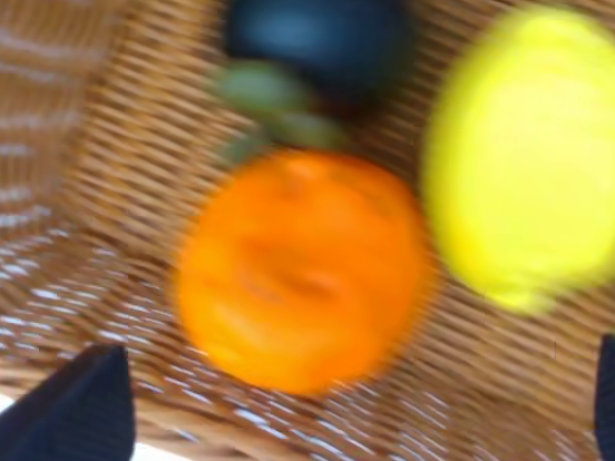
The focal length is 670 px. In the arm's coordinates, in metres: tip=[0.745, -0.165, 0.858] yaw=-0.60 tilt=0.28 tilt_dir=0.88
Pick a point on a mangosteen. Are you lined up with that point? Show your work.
Mangosteen: pixel (316, 22)
Spot straight below the gripper: (342, 246)
Offset right in the picture ≈ -0.009 m
Offset up in the picture ≈ 0.073 m
Picture right, in the arm's axes = (cos(yaw), sin(yaw)) = (cos(-0.60), sin(-0.60)) = (0.825, -0.565)
Picture up, in the arm's axes = (-sin(yaw), cos(yaw)) = (0.565, 0.825)
Move = offset right * picture right + offset up * picture up = -0.009 * (0.825, -0.565) + 0.073 * (0.565, 0.825) = (0.034, 0.065) m
Target = tip + move = (0.745, -0.165) + (0.034, 0.065) = (0.779, -0.100) m
Length of the move = sqrt(0.034^2 + 0.065^2) = 0.073 m
Lined up (within 0.02 m)? 0.073 >= 0.02, so no
